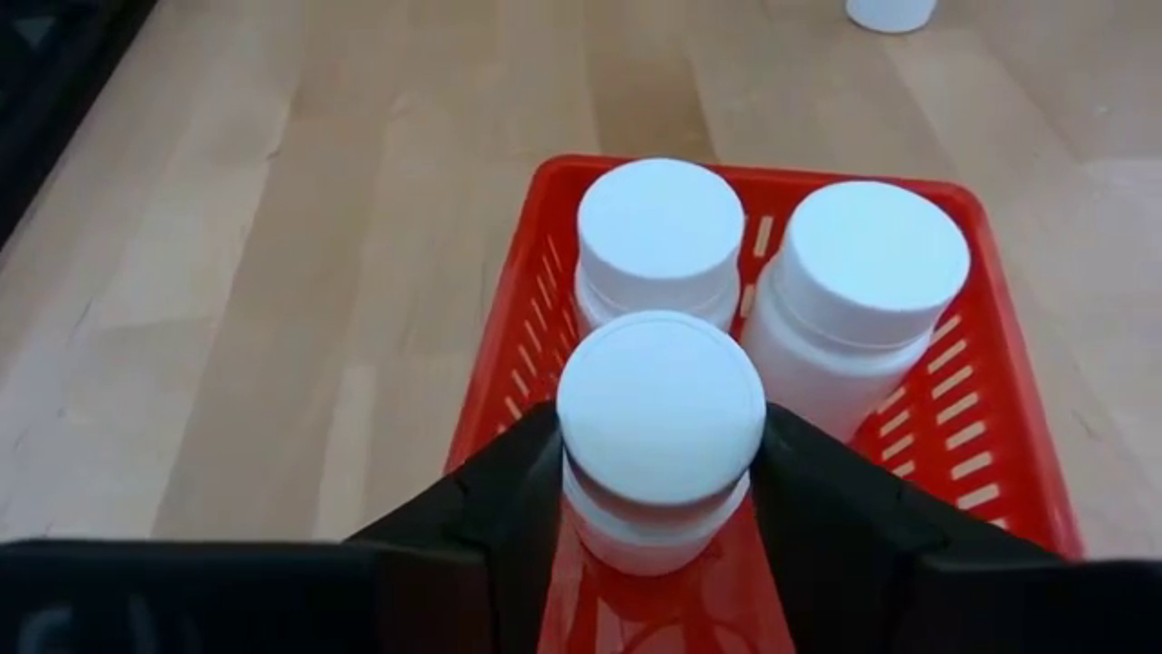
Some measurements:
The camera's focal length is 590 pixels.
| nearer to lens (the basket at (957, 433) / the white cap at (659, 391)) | the white cap |
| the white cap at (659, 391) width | 1.4 in |
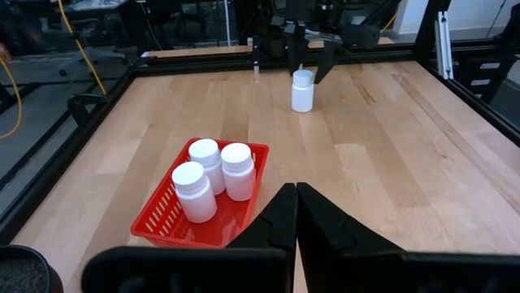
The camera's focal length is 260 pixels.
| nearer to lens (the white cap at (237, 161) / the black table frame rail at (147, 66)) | the white cap |
